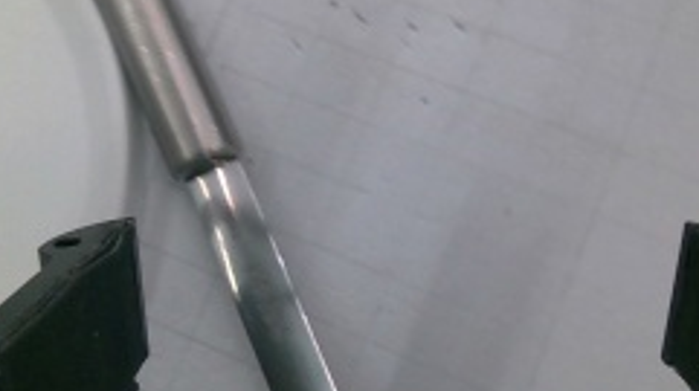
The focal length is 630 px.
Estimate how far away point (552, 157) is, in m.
0.183
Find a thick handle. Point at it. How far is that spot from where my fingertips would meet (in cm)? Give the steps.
Where the fingertips would meet: pixel (400, 254), depth ~ 11.2 cm
Thick handle: pixel (187, 114), depth ~ 18.6 cm
Forward = object depth - fingertip depth = 18.6 - 11.2 = 7.4 cm
Right of the fingertips ~ -5.6 cm
Down from the fingertips ~ -3.7 cm
Total distance = sqrt(forward**2 + right**2 + down**2) = sqrt(7.4**2 + (-5.6)**2 + (-3.7)**2) = 10.0 cm
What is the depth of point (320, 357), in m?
0.180
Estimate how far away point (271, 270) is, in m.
0.184
